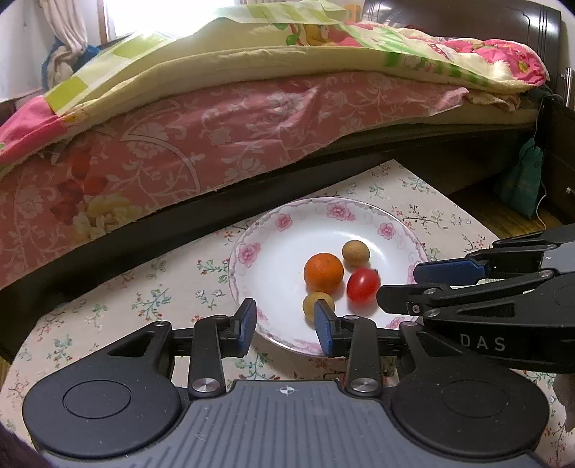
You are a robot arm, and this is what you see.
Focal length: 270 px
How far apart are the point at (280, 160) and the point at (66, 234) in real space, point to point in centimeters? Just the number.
26.9
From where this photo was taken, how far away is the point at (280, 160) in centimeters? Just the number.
30.6
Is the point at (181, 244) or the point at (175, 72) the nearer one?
point at (175, 72)
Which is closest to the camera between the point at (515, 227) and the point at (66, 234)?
point at (66, 234)
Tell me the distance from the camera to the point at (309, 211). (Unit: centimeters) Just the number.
29.9
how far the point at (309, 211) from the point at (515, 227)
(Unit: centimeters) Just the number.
90.5
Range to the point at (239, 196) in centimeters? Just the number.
31.2
